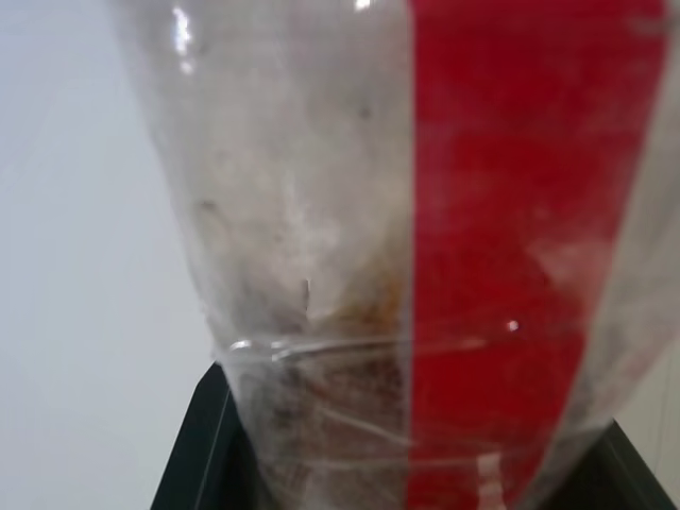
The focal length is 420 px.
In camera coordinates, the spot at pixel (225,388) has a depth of 2.8 inches.
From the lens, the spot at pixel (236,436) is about 2.6 inches away.
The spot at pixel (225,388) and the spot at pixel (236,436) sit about 0.3 inches from each other.
